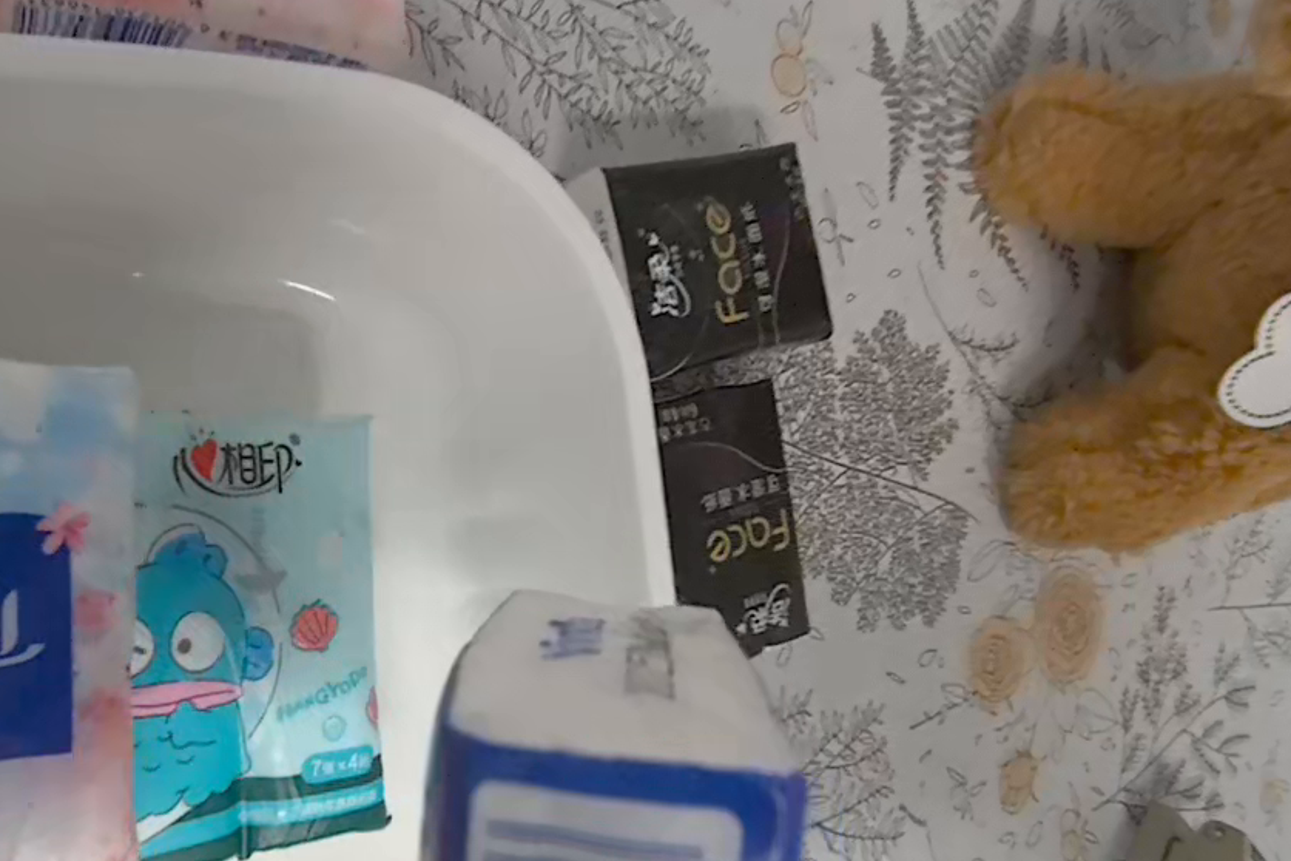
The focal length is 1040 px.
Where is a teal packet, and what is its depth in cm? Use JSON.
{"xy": [256, 759], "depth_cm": 18.1}
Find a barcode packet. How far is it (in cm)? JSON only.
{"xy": [616, 790], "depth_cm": 6.9}
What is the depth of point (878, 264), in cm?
31.5
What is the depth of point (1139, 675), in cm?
38.7
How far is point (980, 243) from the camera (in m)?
0.342
